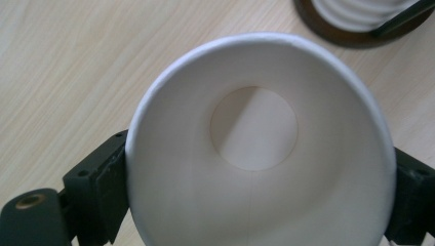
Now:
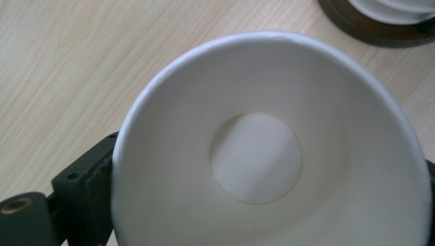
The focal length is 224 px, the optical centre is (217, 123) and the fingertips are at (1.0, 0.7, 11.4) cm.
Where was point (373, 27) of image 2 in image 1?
[338, 33]
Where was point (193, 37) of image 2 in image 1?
[194, 39]
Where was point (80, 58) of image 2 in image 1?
[96, 56]
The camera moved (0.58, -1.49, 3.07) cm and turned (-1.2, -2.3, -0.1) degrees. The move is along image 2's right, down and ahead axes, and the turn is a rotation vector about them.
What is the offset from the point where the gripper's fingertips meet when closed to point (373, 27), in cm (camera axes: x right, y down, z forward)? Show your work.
In image 1: (338, 33)
Lens distortion: small
Corrected for the turn = (338, 33) rotated by (1.2, 2.3, 0.1) degrees = (351, 26)
Parallax in x = 351 − 373 = -22 px
Pixels from centre = 351 − 217 = 134 px
Depth = (focal length × move right − pixels from centre × move ahead) ÷ parallax = (224 × 0.58 − 134 × 3.07) ÷ (-22) = (129.92 − 411.38) ÷ (-22) = -281.46 ÷ (-22) = 12.8 cm
Right of the camera ≈ 9.1 cm
Down from the camera ≈ -5.6 cm
Offset = (right, down, depth) − fingertips = (9.1, -5.6, 12.8) − (1.0, 0.7, 11.4) = (8.1, -6.3, 1.4) cm
Would closing now pinch that exact spot? no
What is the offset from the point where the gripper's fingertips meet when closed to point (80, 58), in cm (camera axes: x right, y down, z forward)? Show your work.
In image 1: (96, 56)
Lens distortion: small
Corrected for the turn = (96, 56) rotated by (1.2, 2.3, 0.1) degrees = (107, 52)
Parallax in x = 107 − 80 = 27 px
Pixels from centre = 107 − 217 = -110 px
Depth = (focal length × move right − pixels from centre × move ahead) ÷ parallax = (224 × 0.58 − (-110) × 3.07) ÷ 27 = (129.92 − (-337.7)) ÷ 27 = 467.62 ÷ 27 = 17.3 cm
Right of the camera = (x − centre x) × depth ÷ focal length = (80 − 217) × 17.3 ÷ 224 = -10.6 cm
Down from the camera = (y − centre y) × depth ÷ focal length = (58 − 123) × 17.3 ÷ 224 = -5.0 cm
Offset = (right, down, depth) − fingertips = (-10.6, -5.0, 17.3) − (1.0, 0.7, 11.4) = (-11.6, -5.7, 5.9) cm
Would closing now pinch that exact spot? no
